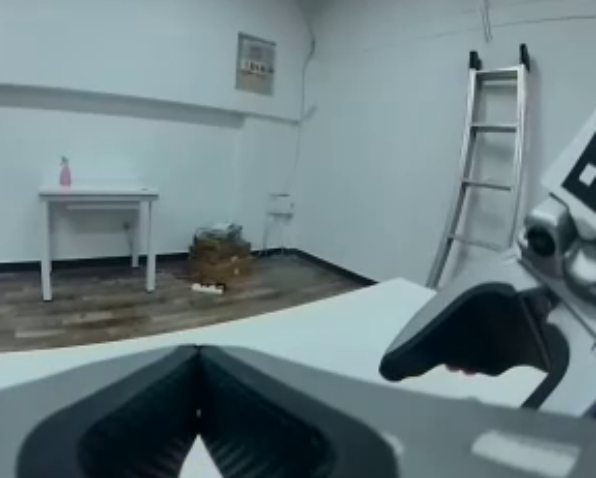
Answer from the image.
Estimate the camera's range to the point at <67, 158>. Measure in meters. around 1.70 meters
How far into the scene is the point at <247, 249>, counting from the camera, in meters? around 2.68 meters
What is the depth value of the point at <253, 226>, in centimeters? around 296 centimeters
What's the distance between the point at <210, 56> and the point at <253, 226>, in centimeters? around 157 centimeters
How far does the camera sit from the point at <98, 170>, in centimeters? around 188 centimeters
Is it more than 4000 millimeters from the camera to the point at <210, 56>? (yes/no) no
